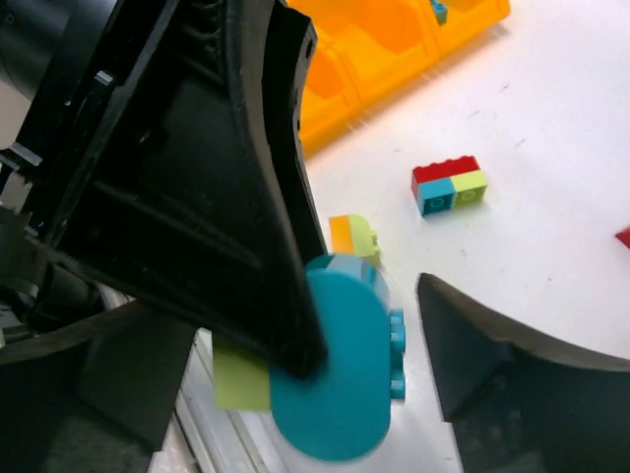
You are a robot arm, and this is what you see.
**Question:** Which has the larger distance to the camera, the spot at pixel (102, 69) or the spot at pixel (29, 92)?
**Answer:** The spot at pixel (29, 92)

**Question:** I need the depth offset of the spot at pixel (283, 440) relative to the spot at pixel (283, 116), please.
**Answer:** About 0.173m

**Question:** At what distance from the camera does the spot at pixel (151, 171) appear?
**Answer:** About 0.109m

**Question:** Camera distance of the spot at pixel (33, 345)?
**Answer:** About 0.080m

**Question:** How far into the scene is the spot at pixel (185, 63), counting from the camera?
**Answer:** About 0.099m

